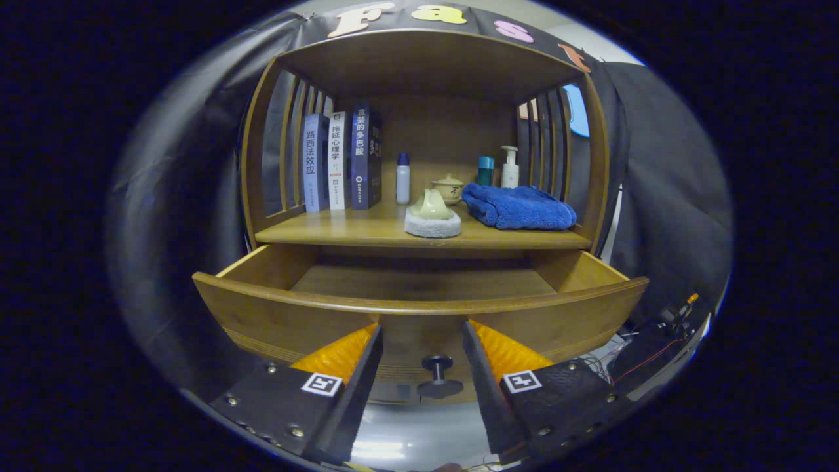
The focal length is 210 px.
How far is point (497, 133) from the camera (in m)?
0.52
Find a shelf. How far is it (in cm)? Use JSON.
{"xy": [367, 231], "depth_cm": 28.5}
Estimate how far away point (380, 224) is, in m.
0.32
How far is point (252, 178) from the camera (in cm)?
22.6
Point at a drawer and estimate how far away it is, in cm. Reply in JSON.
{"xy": [419, 308], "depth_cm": 13.2}
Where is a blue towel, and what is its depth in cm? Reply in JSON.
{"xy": [519, 206], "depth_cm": 29.9}
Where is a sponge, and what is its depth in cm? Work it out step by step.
Position in the image: (433, 225)
Endpoints: (406, 213), (455, 213)
Apparent size = 455 - 406 = 49 px
Physical size ≈ 6.5 cm
Depth = focal length · physical size / apparent size = 210 · 6.5 / 49 = 27.9 cm
